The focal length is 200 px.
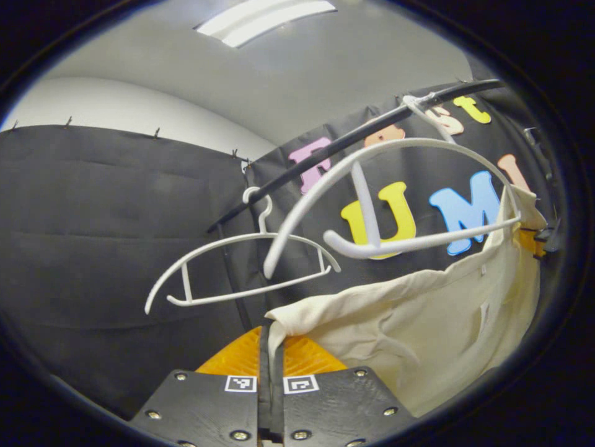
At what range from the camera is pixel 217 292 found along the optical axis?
2.635 feet

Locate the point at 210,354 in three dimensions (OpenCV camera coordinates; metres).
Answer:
(-0.340, 0.636, 0.603)

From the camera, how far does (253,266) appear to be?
104.2 centimetres

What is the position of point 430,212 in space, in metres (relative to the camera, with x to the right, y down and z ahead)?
(0.590, -0.054, 0.729)

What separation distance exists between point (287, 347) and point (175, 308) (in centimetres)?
76.3

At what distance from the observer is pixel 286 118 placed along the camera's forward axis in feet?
8.13

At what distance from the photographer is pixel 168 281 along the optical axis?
0.65 metres

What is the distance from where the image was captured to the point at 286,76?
68.54 inches

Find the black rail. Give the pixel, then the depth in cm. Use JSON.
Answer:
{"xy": [356, 136], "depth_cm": 23.4}

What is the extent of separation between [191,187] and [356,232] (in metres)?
0.93

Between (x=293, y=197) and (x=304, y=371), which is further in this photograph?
(x=293, y=197)

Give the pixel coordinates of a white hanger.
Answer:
(398, 186)

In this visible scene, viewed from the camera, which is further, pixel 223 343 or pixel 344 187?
pixel 344 187

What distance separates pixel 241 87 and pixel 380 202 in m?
2.27

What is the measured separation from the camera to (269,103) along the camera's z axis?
7.152 ft

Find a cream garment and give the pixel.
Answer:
(430, 329)

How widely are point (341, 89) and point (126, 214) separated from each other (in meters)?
2.75

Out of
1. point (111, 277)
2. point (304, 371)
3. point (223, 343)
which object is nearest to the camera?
point (304, 371)

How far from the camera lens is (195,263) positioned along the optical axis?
0.80m

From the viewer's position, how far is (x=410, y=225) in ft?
2.51
